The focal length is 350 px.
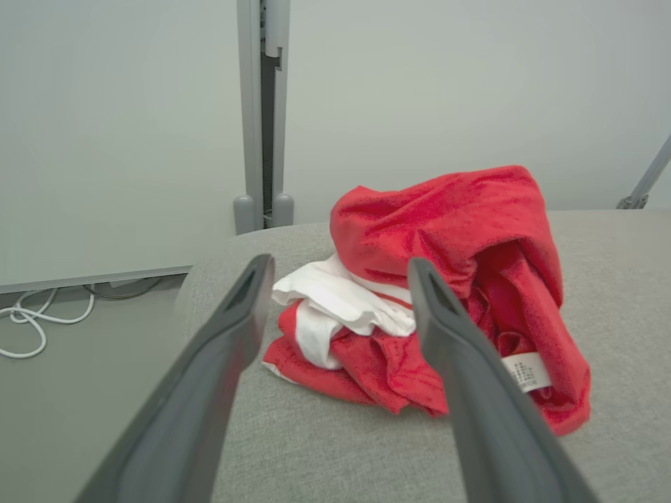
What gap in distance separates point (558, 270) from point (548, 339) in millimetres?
39

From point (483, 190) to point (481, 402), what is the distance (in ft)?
0.502

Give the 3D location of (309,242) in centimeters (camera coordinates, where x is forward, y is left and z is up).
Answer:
(37.4, 2.8, 1.0)

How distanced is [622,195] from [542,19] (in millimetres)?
675

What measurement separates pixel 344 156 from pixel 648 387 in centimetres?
55.4

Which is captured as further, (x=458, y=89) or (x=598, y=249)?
(x=458, y=89)

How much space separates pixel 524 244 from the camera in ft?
0.594

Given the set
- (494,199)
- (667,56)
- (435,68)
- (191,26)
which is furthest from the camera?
(667,56)

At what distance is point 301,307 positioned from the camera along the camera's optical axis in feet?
0.731

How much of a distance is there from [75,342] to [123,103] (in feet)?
1.490

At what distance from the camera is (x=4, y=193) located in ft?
1.767

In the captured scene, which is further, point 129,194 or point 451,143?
point 451,143

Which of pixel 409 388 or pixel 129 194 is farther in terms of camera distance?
pixel 129 194

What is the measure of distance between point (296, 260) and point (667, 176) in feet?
3.863

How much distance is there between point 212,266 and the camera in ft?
1.168

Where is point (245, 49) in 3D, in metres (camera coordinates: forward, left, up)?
(0.510, 0.136, 0.305)

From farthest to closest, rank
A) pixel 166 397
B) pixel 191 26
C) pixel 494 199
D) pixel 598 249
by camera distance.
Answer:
pixel 191 26 → pixel 598 249 → pixel 494 199 → pixel 166 397

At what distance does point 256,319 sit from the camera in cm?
8.6

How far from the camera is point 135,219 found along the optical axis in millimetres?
631

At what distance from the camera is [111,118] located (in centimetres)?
51.8

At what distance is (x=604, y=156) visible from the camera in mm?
844

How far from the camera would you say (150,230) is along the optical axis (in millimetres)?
652

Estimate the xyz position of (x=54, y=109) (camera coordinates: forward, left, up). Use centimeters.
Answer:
(48.9, 40.8, 20.7)
